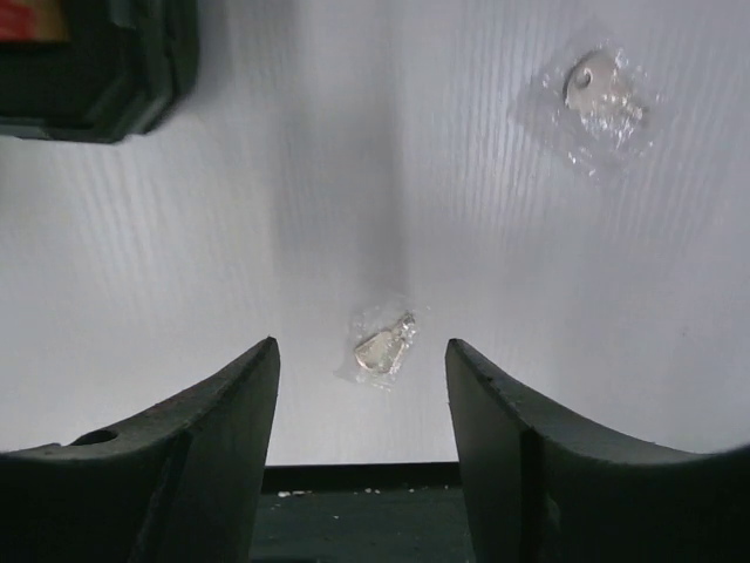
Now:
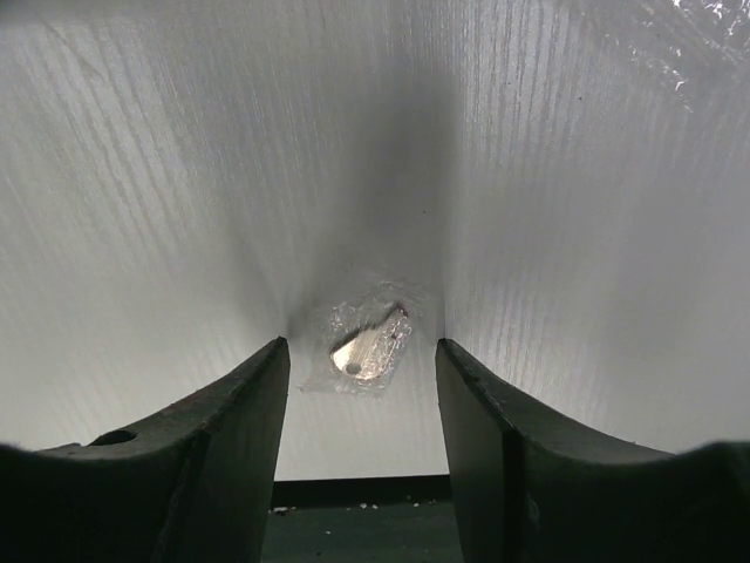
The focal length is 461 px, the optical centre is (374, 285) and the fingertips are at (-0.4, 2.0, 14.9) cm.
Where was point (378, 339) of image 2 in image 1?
[392, 340]
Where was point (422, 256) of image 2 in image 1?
[426, 277]
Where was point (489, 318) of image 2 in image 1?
[472, 326]
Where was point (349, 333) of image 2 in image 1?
[370, 334]
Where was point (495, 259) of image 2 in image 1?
[476, 282]
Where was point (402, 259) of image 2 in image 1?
[412, 279]
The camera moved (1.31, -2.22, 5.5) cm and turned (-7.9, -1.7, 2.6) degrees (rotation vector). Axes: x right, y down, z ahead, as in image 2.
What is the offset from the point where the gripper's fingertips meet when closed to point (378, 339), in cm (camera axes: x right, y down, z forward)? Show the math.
Same point in image 1: (392, 340)
Lens distortion: small
Corrected for the turn = (392, 340) rotated by (7.9, 1.7, -2.6) degrees = (407, 275)
Disparity in y = 275 - 339 = -64 px
Pixels from centre = 275 - 285 = -10 px
Depth = (focal length * move down - pixels from centre * move ahead) / disparity = (461 * (-2.22) - (-10) * 5.5) / (-64) = (-1023.42 - (-55)) / (-64) = -968.42 / (-64) = 15.1 cm
Right of the camera = (x - centre x) * depth / focal length = (378 - 374) * 15.1 / 461 = 0.1 cm
Down from the camera = (y - centre y) * depth / focal length = (339 - 285) * 15.1 / 461 = 1.8 cm
Offset = (right, down, depth) - fingertips = (0.1, 1.8, 15.1) - (-0.4, 2.0, 14.9) = (0.5, -0.2, 0.2) cm
Would closing now pinch that exact spot? yes
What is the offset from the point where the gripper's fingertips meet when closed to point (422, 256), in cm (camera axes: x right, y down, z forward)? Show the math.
Same point in image 1: (426, 277)
Lens distortion: small
Corrected for the turn = (426, 277) rotated by (7.9, 1.7, -2.6) degrees = (439, 210)
Disparity in y = 210 - 256 = -46 px
Pixels from centre = 210 - 285 = -75 px
Depth = (focal length * move down - pixels from centre * move ahead) / disparity = (461 * (-2.22) - (-75) * 5.5) / (-46) = (-1023.42 - (-412.5)) / (-46) = -610.92 / (-46) = 13.3 cm
Right of the camera = (x - centre x) * depth / focal length = (422 - 374) * 13.3 / 461 = 1.4 cm
Down from the camera = (y - centre y) * depth / focal length = (256 - 285) * 13.3 / 461 = -0.8 cm
Offset = (right, down, depth) - fingertips = (1.4, -0.8, 13.3) - (-0.4, 2.0, 14.9) = (1.8, -2.8, -1.6) cm
Would closing now pinch that exact spot? no
